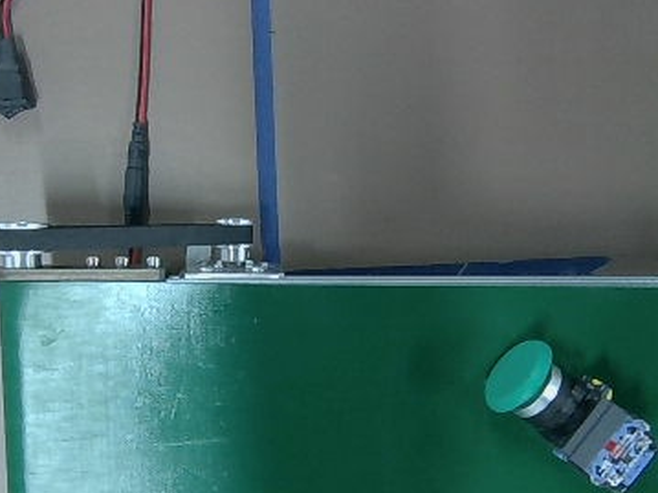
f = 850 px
[INFO] deeper of the point at (413, 160) and the point at (539, 391): the point at (413, 160)
[INFO] the point at (21, 41) observed depth: 44.8 cm
[INFO] the point at (299, 264) depth (from camera): 47.1 cm
[INFO] camera-to-point at (532, 233) distance: 48.3 cm
[INFO] estimated 3D distance, the point at (413, 160) to the point at (299, 264): 8.4 cm
